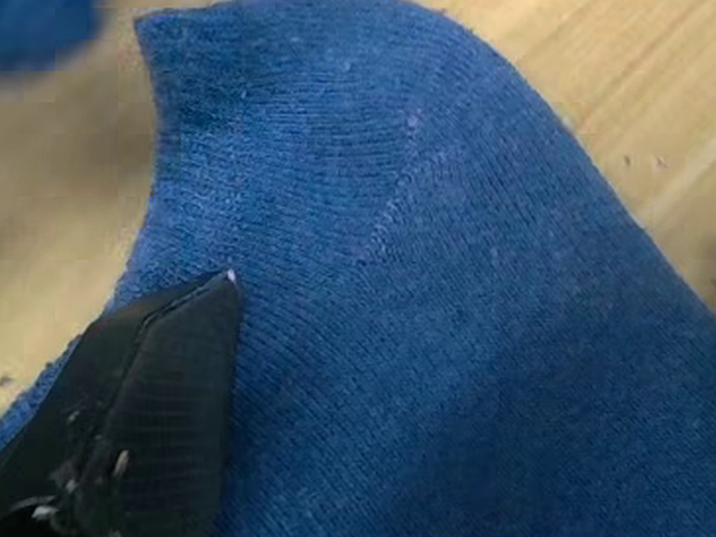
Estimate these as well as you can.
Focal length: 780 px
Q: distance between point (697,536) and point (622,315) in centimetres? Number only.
2.8
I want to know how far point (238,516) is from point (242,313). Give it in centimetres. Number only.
2.6
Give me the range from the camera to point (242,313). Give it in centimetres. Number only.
10.6
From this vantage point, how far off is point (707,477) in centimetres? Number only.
9.3
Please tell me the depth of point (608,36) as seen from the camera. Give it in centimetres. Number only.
13.8
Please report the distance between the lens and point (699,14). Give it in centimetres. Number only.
13.6
